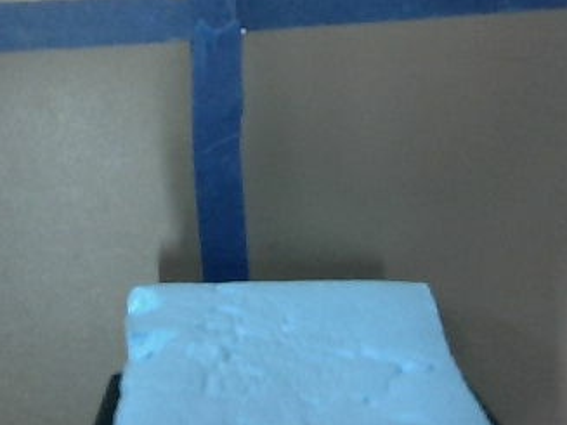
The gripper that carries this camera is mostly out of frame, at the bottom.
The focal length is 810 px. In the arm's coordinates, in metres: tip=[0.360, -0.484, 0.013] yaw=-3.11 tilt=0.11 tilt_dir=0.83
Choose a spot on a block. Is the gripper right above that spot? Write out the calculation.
Block: at (293, 410)
Going straight down, the gripper lands at: (285, 367)
Error right in the picture ≈ 0.002 m
Error up in the picture ≈ 0.019 m, ignoring height (the point only appears below the landing spot because of the viewpoint)
Picture right, in the arm's axes = (cos(yaw), sin(yaw)) = (cos(-3.11), sin(-3.11)) = (-1.000, -0.032)
Picture up, in the arm's axes = (-sin(yaw), cos(yaw)) = (0.032, -1.000)
Move = error right * picture right + error up * picture up = 0.002 * (-1.000, -0.032) + 0.019 * (0.032, -1.000) = (-0.001, -0.019) m
Target = tip + move = (0.360, -0.484) + (-0.001, -0.019) = (0.359, -0.503) m
Length of the move = sqrt((-0.001)^2 + (-0.019)^2) = 0.019 m
Lined up (within 0.02 m)? 0.019 < 0.02, so yes
